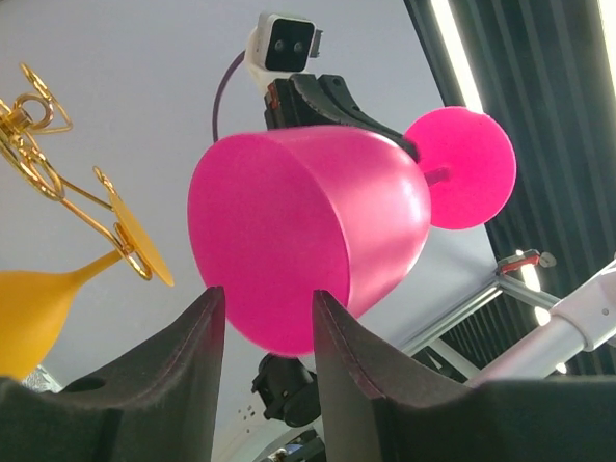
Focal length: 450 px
Q: What's the distance from my viewpoint to the surface at (431, 309) in mm?
A: ~1145 millimetres
Q: Give me the depth of the surface at (165, 127). [mm]
A: ~814 millimetres
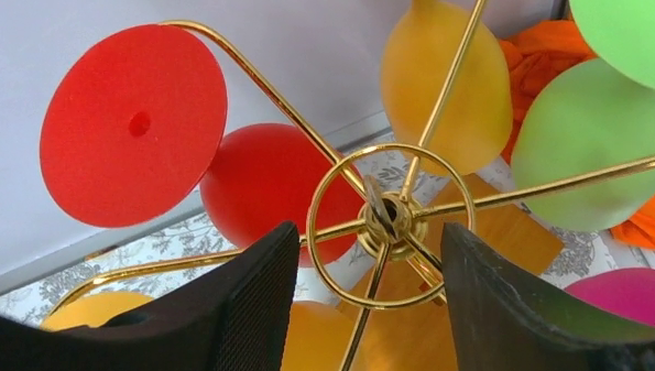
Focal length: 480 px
Q: What's the distance from my viewpoint to the surface at (63, 118) in mm?
A: ~179 millimetres
Q: Give me the depth of the surface at (611, 324). [mm]
A: ~68 millimetres
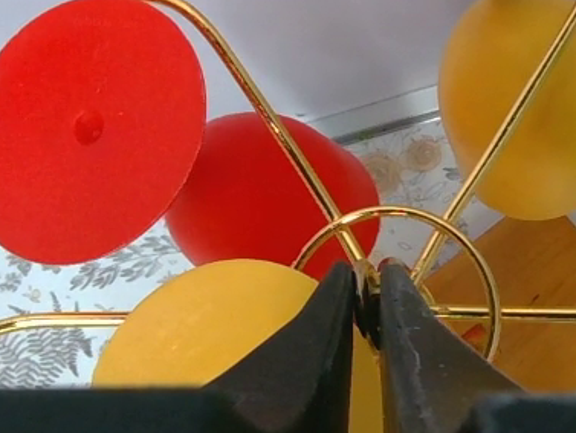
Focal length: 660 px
Q: What's the distance from my viewpoint to the surface at (138, 6) in mm?
A: ~184 millimetres
Q: Give me the depth of the surface at (563, 289). [mm]
A: ~430 millimetres
